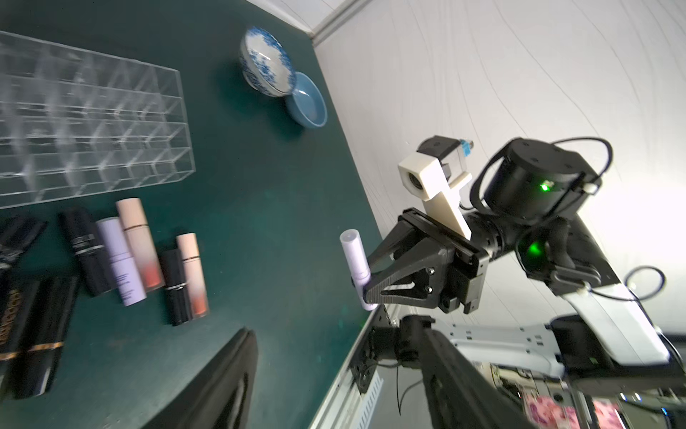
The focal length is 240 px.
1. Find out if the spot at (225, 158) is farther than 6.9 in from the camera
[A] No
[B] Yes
B
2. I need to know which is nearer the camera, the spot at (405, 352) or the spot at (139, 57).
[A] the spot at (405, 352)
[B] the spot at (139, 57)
B
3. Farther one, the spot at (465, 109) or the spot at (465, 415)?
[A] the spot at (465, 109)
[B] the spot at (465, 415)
A
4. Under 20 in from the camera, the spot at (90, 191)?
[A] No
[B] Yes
B
